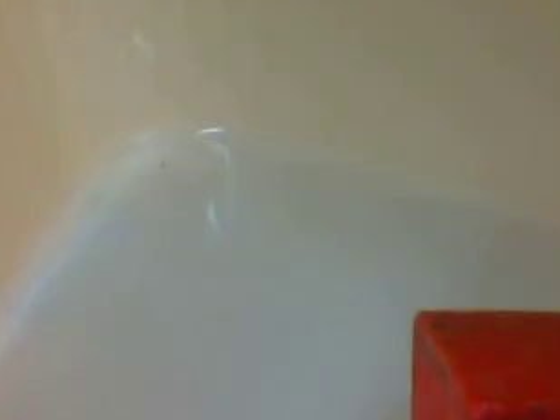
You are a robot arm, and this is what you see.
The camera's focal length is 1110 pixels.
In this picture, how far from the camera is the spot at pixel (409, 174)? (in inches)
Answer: 13.8 inches.
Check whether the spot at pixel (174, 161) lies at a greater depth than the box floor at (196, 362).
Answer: Yep.
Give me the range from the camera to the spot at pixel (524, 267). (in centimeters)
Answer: 32.8 centimeters.
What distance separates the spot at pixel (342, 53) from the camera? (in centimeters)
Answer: 32.9 centimeters.
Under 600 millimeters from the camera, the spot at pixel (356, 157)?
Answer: Yep.
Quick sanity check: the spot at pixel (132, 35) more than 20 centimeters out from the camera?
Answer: Yep.
